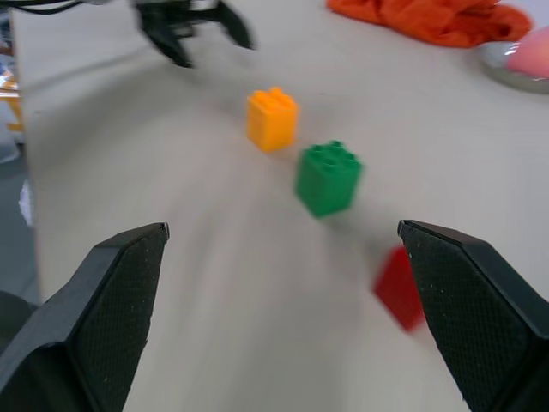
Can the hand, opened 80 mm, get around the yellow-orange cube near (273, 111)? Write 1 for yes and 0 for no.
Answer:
1
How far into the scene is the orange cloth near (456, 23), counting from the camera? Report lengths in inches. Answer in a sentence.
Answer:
Looking through the camera, the orange cloth near (456, 23) is about 21.2 in away.
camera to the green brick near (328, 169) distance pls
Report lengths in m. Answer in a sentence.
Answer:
From the viewpoint of this photo, the green brick near (328, 169) is 0.217 m away.
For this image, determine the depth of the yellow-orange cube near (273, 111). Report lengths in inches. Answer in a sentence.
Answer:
Along the camera's viewing axis, the yellow-orange cube near (273, 111) is 10.6 in out.
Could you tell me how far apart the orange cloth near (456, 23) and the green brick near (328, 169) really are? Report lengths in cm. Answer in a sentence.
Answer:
The real-world distance between the orange cloth near (456, 23) and the green brick near (328, 169) is approximately 49.5 cm.
